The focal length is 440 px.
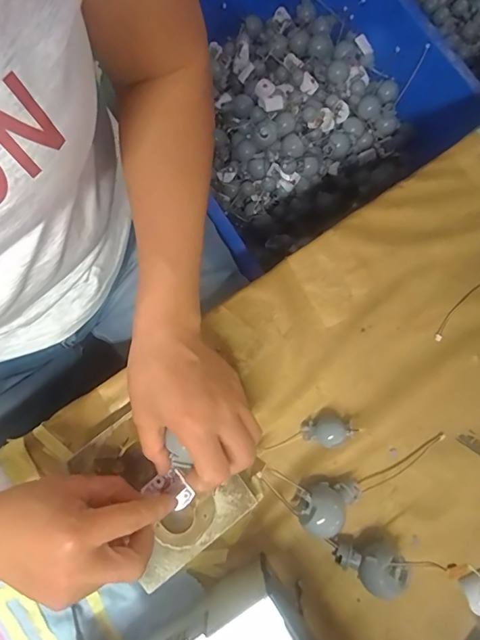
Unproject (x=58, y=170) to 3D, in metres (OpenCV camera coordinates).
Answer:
(-0.088, -0.073, 0.216)

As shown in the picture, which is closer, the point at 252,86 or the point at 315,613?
the point at 315,613

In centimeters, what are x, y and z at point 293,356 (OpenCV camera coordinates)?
(4.5, 3.2, 37.9)

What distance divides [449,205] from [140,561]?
0.391 metres

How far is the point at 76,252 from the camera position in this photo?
33.6 centimetres

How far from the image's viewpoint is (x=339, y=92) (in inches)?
28.26

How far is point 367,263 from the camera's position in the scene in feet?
1.311

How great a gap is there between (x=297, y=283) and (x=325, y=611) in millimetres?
268

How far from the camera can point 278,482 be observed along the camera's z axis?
1.148ft

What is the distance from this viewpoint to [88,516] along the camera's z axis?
0.268 m

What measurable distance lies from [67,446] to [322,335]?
0.232 m

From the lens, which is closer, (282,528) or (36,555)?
(36,555)

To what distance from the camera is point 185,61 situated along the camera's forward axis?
283 millimetres

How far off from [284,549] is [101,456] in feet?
0.534

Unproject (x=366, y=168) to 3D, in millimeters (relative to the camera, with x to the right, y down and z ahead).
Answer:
(205, -246, 720)

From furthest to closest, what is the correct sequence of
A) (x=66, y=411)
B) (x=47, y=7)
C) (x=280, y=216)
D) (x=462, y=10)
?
(x=462, y=10), (x=280, y=216), (x=66, y=411), (x=47, y=7)

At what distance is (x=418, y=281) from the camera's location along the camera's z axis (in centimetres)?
39.6

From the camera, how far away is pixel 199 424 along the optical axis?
279 millimetres

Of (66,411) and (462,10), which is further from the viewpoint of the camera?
(462,10)

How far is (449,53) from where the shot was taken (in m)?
0.615

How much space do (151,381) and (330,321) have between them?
6.82 inches

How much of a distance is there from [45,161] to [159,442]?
196mm

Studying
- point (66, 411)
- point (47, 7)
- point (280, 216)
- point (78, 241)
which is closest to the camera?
point (47, 7)
